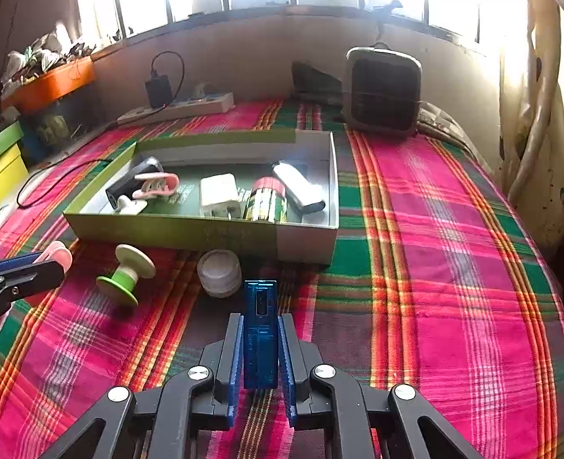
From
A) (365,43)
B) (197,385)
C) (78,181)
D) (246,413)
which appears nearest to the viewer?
(197,385)

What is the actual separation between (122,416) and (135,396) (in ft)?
0.04

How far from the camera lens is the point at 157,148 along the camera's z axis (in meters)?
0.29

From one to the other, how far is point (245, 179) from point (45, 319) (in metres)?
0.23

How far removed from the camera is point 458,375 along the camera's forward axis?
0.367 ft

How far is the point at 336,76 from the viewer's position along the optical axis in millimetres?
470

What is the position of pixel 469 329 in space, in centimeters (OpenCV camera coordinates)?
(12.9, 6.2, 13.4)

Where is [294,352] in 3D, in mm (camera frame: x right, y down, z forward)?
(5, 44, 88)

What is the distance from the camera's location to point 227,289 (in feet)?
0.51

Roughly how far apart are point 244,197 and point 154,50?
52.7 centimetres

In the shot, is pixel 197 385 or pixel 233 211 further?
pixel 233 211

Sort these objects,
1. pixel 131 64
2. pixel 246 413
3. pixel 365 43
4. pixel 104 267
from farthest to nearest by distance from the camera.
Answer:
pixel 131 64
pixel 365 43
pixel 104 267
pixel 246 413

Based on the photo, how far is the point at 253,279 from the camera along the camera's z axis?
171 millimetres

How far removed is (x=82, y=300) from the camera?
15.4 centimetres

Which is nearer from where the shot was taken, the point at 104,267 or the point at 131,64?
the point at 104,267

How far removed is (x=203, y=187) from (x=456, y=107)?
575 millimetres

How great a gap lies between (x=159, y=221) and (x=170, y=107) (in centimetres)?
39.5

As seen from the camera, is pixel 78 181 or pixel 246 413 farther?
pixel 78 181

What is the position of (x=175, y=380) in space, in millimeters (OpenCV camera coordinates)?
(-33, 47, 67)

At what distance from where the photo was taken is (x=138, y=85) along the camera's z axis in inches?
20.16

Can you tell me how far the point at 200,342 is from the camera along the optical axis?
0.14 meters

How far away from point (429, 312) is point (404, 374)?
47mm

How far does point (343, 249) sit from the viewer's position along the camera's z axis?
18.8 centimetres
